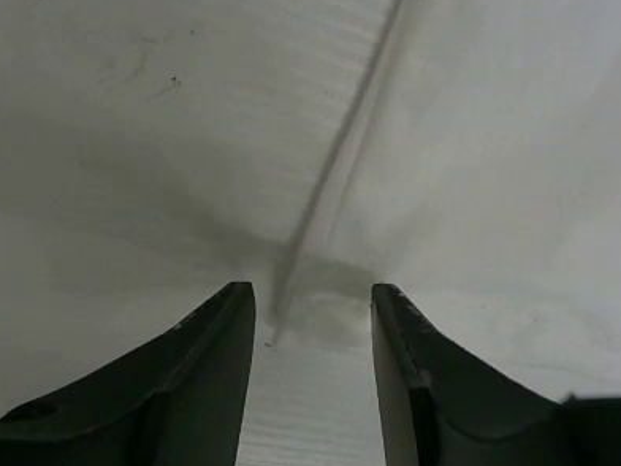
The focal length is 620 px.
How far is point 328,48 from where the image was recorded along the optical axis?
139 mm

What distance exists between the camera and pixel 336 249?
16.3cm

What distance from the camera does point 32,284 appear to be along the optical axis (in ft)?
0.511

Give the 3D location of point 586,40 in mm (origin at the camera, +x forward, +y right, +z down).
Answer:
(146, 67, -46)

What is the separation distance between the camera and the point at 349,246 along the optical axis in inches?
6.41

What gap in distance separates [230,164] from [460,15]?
63 mm

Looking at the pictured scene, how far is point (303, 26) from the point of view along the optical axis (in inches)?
5.36

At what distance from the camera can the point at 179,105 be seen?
140 mm

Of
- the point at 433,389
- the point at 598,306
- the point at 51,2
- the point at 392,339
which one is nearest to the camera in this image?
the point at 433,389

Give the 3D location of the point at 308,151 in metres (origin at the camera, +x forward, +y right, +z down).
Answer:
(0.149, 0.000, -0.020)

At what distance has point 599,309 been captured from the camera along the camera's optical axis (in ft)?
0.604

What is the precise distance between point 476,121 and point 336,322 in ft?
0.217

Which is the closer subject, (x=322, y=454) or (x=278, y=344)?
(x=278, y=344)

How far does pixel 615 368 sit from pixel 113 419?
0.576 feet

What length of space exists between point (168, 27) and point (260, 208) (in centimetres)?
4.7

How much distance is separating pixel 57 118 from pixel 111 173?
0.017 m

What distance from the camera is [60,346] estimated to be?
16.5 cm

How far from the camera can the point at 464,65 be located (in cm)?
14.5

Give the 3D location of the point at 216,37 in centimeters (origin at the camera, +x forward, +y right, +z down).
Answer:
(13.5, -2.0, -4.3)

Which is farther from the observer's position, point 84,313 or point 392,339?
point 84,313

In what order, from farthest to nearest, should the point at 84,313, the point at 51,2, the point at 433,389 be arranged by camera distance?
the point at 84,313 → the point at 51,2 → the point at 433,389

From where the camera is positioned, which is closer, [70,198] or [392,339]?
[392,339]

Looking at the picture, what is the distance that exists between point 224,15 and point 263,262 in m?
0.062
